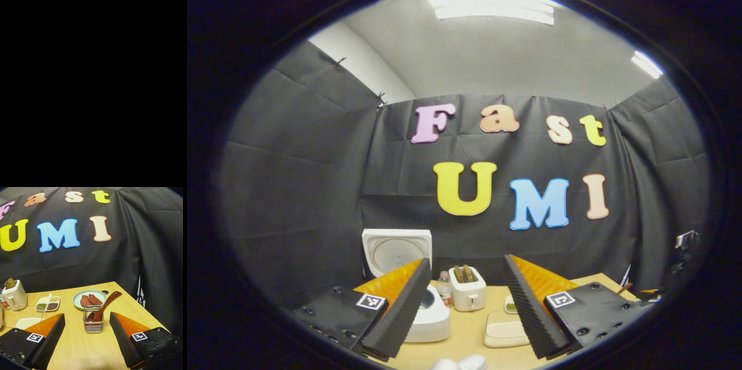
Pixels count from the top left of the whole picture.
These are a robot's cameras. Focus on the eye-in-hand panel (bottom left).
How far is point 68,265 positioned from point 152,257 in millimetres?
729

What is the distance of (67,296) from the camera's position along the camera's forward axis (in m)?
0.599

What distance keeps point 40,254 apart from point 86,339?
74.6 cm

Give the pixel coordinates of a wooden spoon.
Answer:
(107, 304)

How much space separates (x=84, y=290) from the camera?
24.43 inches

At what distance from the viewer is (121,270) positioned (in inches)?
33.95

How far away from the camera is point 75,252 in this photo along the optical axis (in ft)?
2.425

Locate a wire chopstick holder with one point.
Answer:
[94,325]

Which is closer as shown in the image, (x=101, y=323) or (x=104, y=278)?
(x=101, y=323)

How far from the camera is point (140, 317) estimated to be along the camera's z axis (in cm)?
36.3

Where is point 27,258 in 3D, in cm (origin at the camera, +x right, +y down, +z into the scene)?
(-54.1, -19.7, 62.9)

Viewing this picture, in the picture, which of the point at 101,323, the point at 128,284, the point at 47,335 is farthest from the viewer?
the point at 128,284

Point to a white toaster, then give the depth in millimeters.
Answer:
[17,297], 407 millimeters

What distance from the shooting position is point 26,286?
695 millimetres

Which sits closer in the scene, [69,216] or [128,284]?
[69,216]

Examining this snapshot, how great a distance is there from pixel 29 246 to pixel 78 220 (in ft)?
1.635

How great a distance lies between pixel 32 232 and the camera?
1.863ft

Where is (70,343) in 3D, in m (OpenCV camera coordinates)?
(-0.075, 0.286, 0.260)

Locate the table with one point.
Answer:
(80, 348)

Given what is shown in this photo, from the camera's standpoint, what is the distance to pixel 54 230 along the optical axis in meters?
0.627

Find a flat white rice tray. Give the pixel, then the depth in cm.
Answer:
(29,322), 33.8 cm

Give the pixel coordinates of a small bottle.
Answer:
(0, 297)

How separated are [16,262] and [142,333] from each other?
919 millimetres
